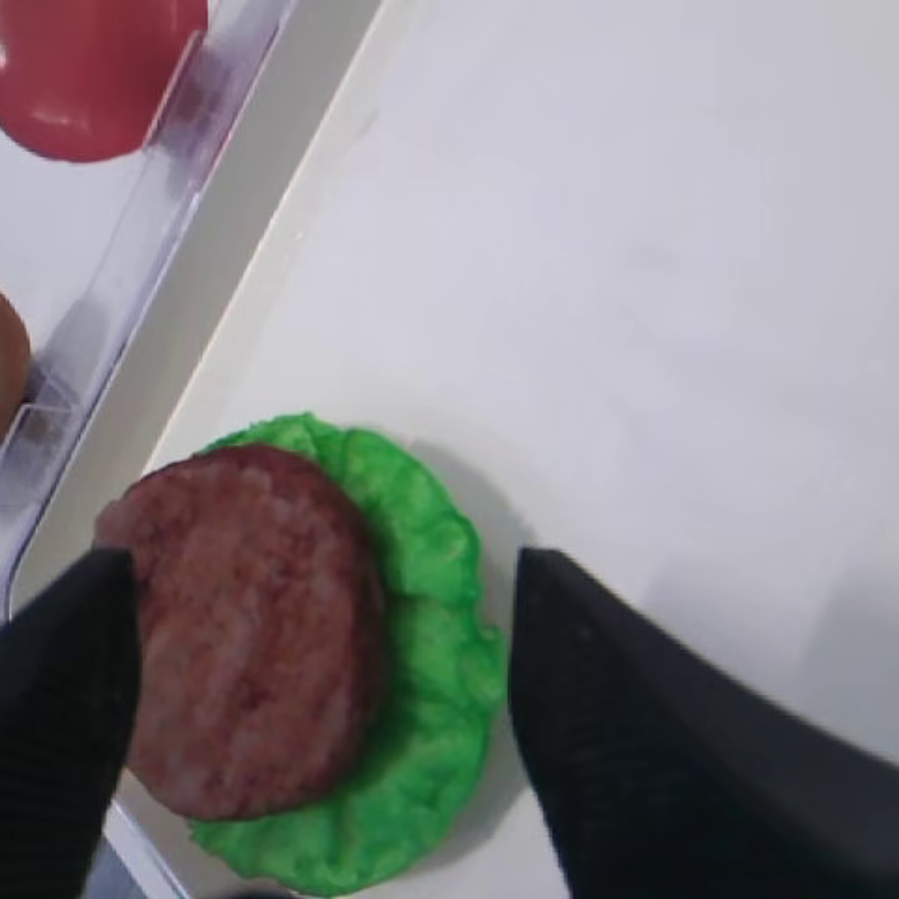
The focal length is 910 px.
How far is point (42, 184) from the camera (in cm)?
35.9
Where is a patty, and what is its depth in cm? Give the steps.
Pixel: (265, 635)
Endpoints: (223, 448), (274, 812)
Span in pixels = √((274 − 223)² + (812 − 448)²) = 368 px
Real span ≈ 8.5 cm
Depth = focal length × real span / span in pixels = 910 × 8.5 / 368 = 21.0 cm
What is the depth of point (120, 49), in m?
0.273
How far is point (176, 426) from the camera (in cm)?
30.1
